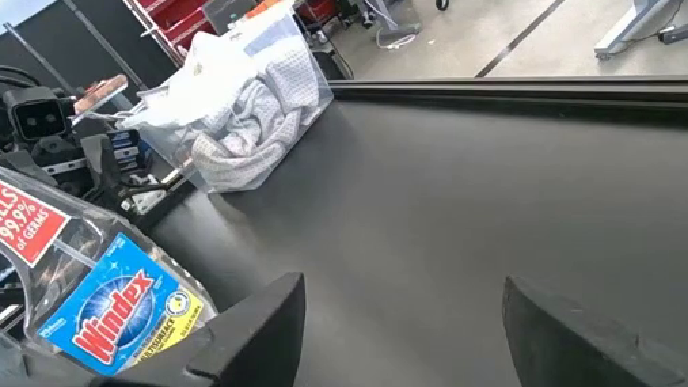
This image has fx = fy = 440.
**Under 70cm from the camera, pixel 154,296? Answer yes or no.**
yes

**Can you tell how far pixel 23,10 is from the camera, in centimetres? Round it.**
Estimated at 457cm.

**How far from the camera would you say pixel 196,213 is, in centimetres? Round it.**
Estimated at 63cm.

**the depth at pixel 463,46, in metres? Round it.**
About 2.91m.

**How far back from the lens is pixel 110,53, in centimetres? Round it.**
About 493cm from the camera.

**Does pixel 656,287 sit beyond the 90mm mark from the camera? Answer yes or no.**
yes

